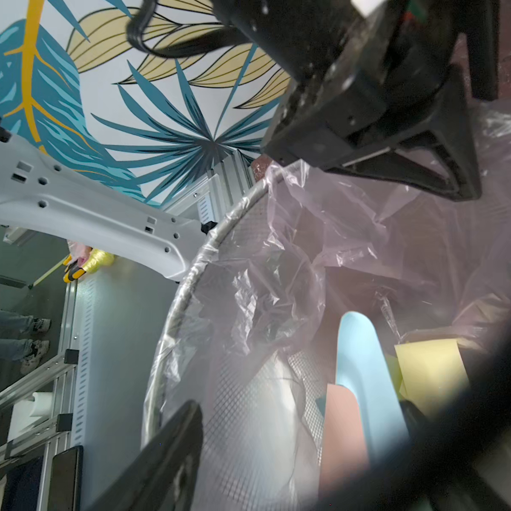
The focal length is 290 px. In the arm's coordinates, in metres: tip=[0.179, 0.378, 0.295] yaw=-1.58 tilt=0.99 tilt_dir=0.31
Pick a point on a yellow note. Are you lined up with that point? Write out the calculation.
Yellow note: at (433, 371)
Where the gripper would land if lowered vertically: (404, 405)
Error right in the image ≈ 0.039 m
Error up in the image ≈ 0.026 m
Image right, in the arm's axes = (cos(yaw), sin(yaw)) = (cos(-1.58), sin(-1.58)) = (-0.009, -1.000)
Image up, in the arm's axes = (-sin(yaw), cos(yaw)) = (1.000, -0.009)
Move = error right · image right + error up · image up = 0.039 · (-0.009, -1.000) + 0.026 · (1.000, -0.009) = (0.026, -0.039) m
Target = tip + move = (0.179, 0.378) + (0.026, -0.039) = (0.205, 0.339) m
Length of the move = √(0.026² + (-0.039)²) = 0.047 m
Lined up (within 0.02 m)? 0.047 ≥ 0.02, so no
